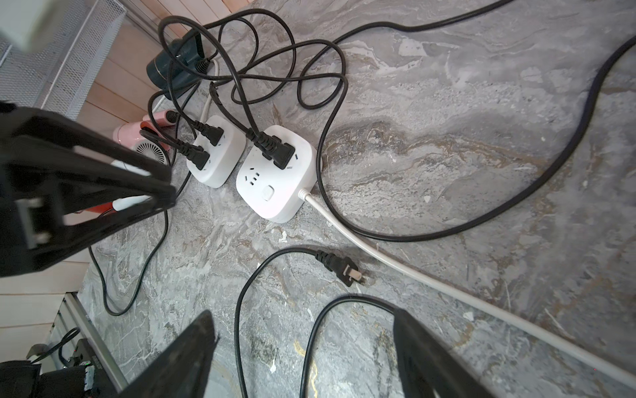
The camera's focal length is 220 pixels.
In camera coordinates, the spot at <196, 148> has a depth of 35.6 centimeters.
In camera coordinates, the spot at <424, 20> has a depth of 24.9 centimeters.
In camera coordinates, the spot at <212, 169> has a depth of 33.5 centimeters.
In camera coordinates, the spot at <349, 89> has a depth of 27.8 centimeters.
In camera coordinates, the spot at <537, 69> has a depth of 18.0 centimeters.
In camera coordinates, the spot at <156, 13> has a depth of 62.1 centimeters.
